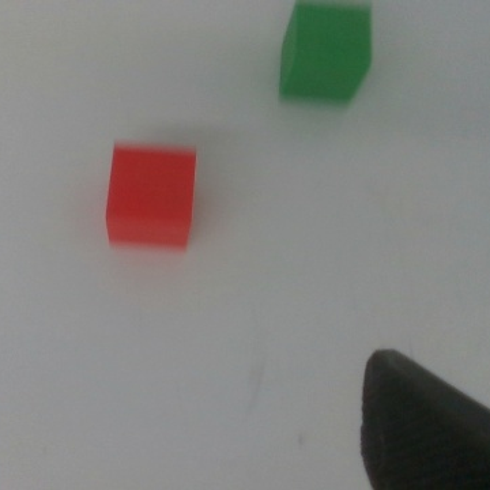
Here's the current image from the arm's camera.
The green cube at [327, 53]: which way does the red cube at [151, 196] have to move to get there, right or left?
Answer: right
Is the width of the red cube at [151, 196] shorter than 2 centimetres?
Answer: nope
To reach the green cube at [327, 53], which vertical direction in the picture must the red cube at [151, 196] travel?
Answer: up
